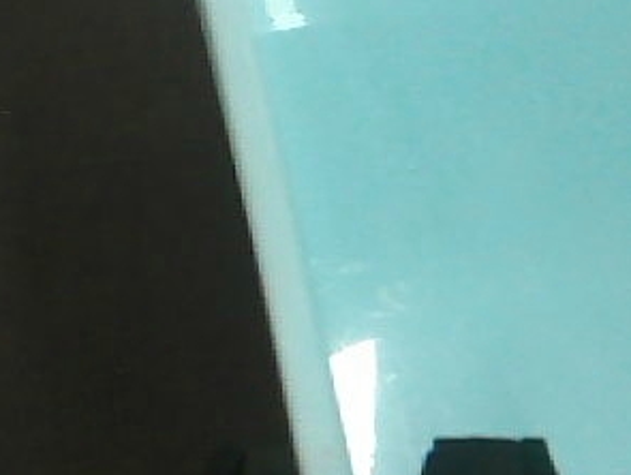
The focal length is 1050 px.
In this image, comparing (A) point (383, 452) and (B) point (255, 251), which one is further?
(B) point (255, 251)

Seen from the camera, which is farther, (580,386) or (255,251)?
(255,251)

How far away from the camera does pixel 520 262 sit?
0.206 metres

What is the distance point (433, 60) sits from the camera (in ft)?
0.691

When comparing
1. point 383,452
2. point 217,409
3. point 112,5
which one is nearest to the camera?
point 383,452

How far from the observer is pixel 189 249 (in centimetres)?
39.7

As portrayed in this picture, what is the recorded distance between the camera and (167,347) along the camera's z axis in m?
0.382

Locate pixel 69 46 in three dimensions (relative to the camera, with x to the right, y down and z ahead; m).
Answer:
(-0.103, -0.080, 0.449)

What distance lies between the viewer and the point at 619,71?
216 mm

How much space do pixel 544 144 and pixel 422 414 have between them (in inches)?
2.31

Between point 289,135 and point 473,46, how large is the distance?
44 millimetres

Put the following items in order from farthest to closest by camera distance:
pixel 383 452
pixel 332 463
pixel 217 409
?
pixel 217 409 → pixel 383 452 → pixel 332 463

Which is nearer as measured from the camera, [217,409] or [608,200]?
[608,200]

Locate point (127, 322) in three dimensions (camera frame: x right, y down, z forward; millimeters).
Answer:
(-69, 31, 392)

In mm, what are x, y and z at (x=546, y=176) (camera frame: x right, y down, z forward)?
(46, -12, 210)

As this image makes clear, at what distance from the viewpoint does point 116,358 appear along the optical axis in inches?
15.26

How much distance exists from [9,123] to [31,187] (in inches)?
1.24

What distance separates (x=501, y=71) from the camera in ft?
0.695

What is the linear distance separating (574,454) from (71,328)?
23.7 centimetres

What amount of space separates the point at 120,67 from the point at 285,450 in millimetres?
196

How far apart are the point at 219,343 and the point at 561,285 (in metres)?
0.186

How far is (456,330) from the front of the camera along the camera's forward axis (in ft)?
0.670

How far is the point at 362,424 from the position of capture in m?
0.205
